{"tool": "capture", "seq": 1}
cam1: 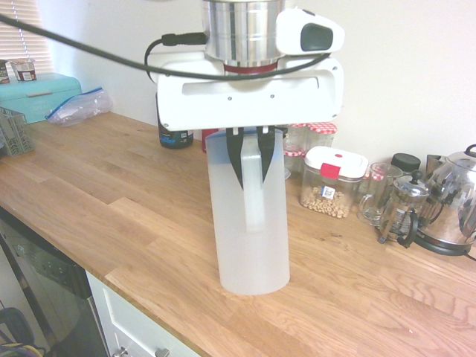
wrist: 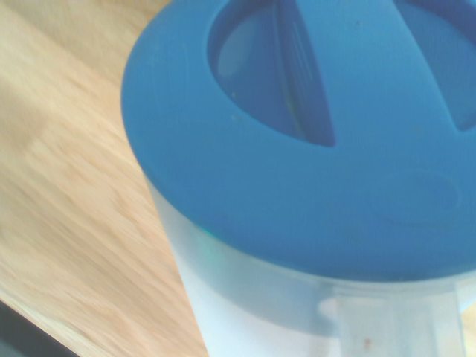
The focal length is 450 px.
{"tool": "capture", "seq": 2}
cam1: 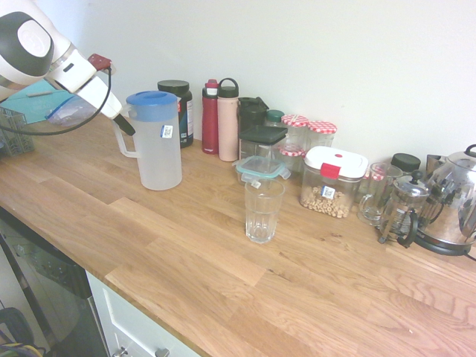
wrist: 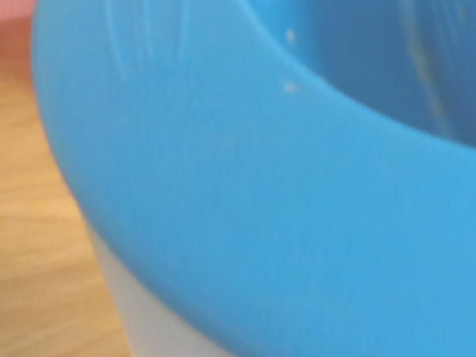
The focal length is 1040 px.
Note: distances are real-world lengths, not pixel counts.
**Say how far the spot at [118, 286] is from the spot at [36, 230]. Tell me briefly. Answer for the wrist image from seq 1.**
approx 8.6 cm

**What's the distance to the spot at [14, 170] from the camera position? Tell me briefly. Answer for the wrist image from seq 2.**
It's roughly 48.5 cm from the lens.

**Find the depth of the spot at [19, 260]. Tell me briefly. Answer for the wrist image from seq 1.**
I'd say 38.5 cm.

